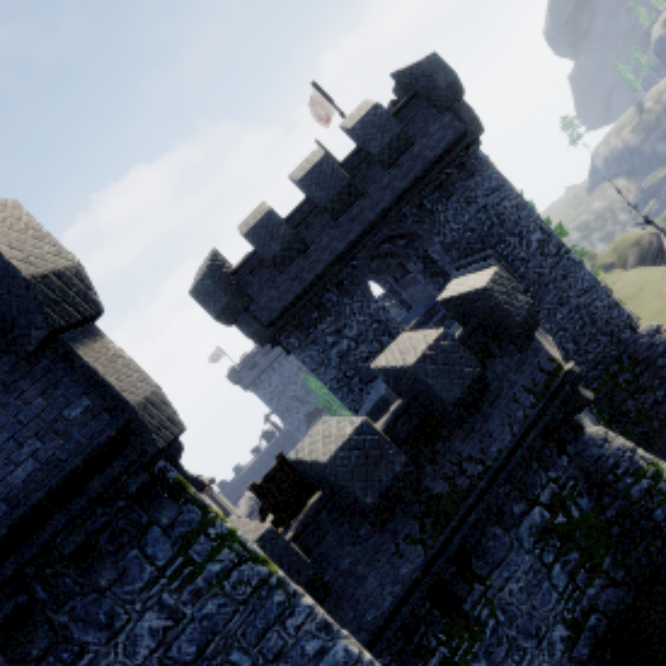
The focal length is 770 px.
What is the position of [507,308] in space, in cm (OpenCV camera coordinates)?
(423, -52, 1841)

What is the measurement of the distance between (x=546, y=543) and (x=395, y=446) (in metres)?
5.00

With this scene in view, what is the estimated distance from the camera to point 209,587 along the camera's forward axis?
9.70 metres

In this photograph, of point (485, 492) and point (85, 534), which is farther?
point (485, 492)

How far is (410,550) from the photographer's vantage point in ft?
52.1

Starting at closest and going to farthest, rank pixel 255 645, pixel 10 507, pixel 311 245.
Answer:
pixel 10 507
pixel 255 645
pixel 311 245

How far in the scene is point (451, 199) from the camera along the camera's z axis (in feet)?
91.3

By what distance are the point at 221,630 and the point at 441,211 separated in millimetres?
20629

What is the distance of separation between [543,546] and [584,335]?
12.1 meters

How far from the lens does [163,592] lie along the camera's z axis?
949 cm

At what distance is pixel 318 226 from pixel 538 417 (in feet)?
39.1

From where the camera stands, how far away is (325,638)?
32.7ft

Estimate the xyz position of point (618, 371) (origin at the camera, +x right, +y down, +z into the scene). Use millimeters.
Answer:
(10479, 1478, 27485)

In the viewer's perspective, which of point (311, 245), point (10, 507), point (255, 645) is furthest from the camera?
point (311, 245)

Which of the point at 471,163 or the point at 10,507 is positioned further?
the point at 471,163

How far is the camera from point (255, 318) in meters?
27.3

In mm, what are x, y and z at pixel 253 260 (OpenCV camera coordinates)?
(-2649, -2377, 27349)

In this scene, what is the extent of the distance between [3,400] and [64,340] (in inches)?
38.2

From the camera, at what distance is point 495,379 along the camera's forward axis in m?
18.2

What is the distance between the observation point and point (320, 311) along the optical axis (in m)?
27.7

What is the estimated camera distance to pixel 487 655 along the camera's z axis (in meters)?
16.2

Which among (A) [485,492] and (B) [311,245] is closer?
(A) [485,492]

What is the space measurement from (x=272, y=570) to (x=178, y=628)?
54.6 inches
